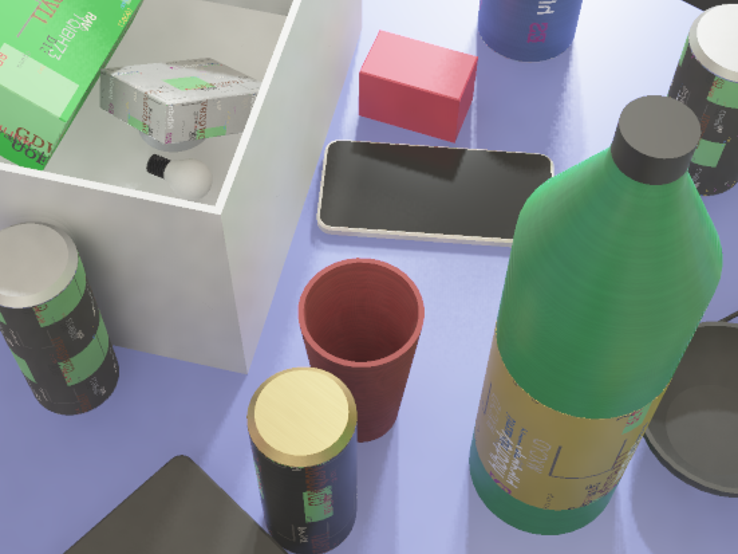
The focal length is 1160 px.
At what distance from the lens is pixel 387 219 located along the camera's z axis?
30.28 inches

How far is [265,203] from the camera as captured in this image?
66.8 cm

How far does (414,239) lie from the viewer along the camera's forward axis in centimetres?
76.7

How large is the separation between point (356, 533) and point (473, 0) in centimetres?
43.3

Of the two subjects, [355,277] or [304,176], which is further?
[304,176]

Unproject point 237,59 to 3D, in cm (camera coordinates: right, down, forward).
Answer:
(-9.6, -15.9, 85.0)

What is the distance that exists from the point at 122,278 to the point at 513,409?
23.5 cm

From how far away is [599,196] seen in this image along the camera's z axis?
44.5 cm

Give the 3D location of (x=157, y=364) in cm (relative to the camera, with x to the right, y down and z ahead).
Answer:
(-13.1, 5.4, 71.9)

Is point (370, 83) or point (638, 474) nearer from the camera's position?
point (638, 474)

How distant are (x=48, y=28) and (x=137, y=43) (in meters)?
0.152

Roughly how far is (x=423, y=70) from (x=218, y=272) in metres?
0.248

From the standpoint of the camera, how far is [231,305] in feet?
2.121

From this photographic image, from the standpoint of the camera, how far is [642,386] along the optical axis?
0.511 m

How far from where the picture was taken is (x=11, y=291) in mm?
589

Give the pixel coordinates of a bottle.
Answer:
(594, 321)

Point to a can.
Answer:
(306,458)

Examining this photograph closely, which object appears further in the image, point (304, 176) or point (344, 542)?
point (304, 176)

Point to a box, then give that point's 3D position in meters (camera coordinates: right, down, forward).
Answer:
[180,98], at (-0.115, -0.108, 0.707)

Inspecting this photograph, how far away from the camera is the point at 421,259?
762mm

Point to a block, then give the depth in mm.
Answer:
(417, 86), 781 mm
